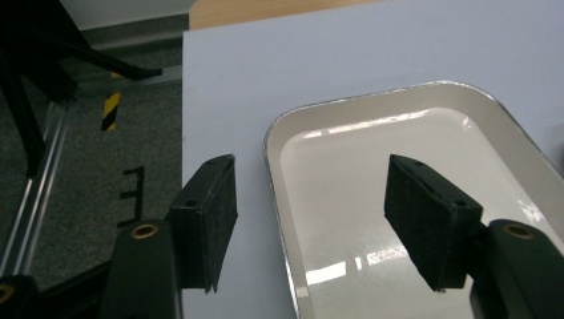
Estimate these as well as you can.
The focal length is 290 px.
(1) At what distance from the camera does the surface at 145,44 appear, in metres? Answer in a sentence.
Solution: The estimated depth of the surface at 145,44 from the camera is 1.260 m.
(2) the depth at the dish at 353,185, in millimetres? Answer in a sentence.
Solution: The dish at 353,185 is at a depth of 172 mm.
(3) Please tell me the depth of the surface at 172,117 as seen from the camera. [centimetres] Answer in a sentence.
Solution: The distance between the lens and the surface at 172,117 is 103.6 cm.
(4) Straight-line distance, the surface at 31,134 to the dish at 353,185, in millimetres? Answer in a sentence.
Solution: Going straight from the surface at 31,134 to the dish at 353,185 covers 1141 mm.
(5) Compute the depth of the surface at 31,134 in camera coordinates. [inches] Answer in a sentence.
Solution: The surface at 31,134 appears at a camera distance of 36.4 in.
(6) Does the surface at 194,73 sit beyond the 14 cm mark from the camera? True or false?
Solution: true
